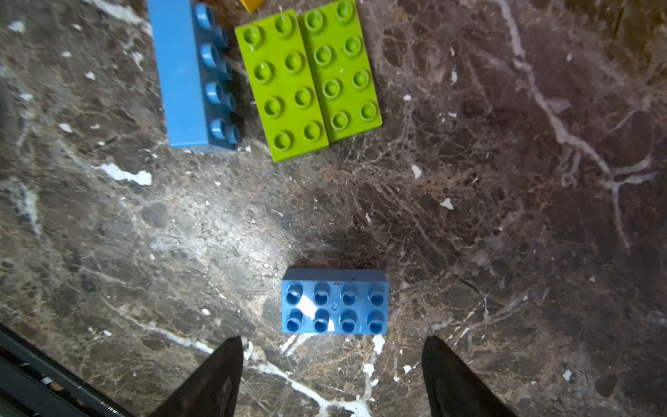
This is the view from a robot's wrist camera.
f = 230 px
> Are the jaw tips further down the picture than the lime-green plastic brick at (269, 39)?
Yes.
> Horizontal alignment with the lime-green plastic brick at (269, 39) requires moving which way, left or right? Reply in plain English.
It's left for the lime-green plastic brick at (269, 39).
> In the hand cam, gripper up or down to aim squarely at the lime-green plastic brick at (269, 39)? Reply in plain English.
That's a move up.
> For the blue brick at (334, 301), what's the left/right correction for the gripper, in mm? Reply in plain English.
Roughly 4 mm to the right.
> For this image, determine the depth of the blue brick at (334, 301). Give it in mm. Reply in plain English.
I'd estimate 138 mm.
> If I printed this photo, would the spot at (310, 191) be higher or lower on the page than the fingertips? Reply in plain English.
The spot at (310, 191) is higher in the photo.
